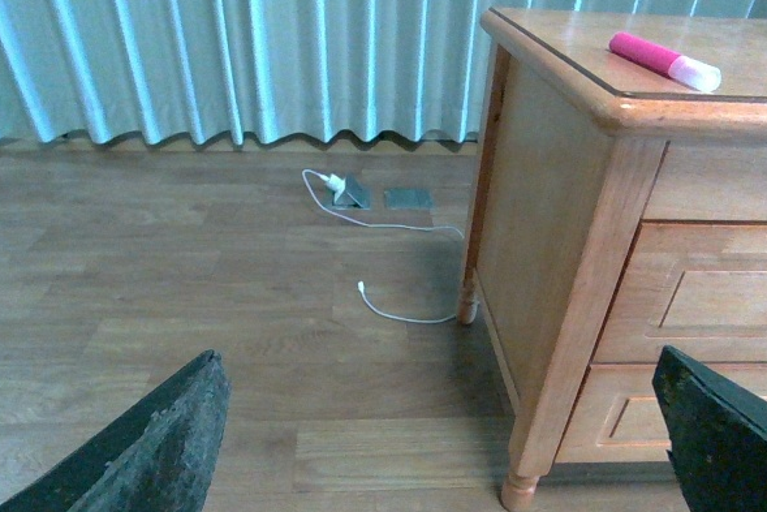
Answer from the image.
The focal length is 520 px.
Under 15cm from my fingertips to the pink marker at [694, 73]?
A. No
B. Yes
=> A
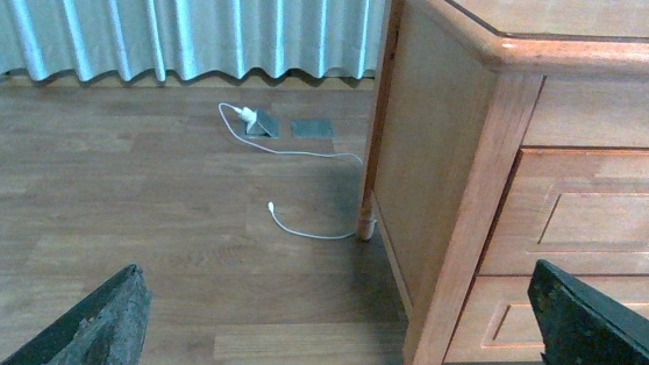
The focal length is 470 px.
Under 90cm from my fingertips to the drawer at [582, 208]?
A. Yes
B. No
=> A
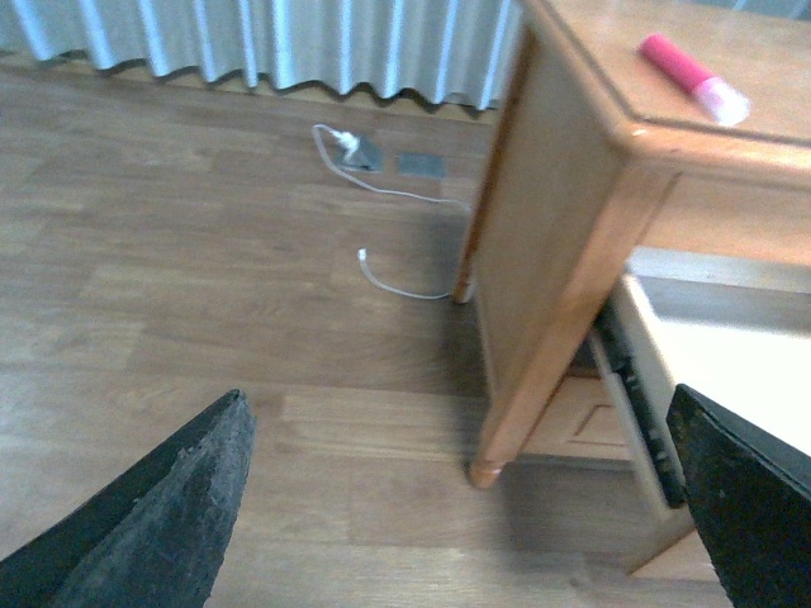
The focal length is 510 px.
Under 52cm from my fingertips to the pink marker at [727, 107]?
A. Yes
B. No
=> A
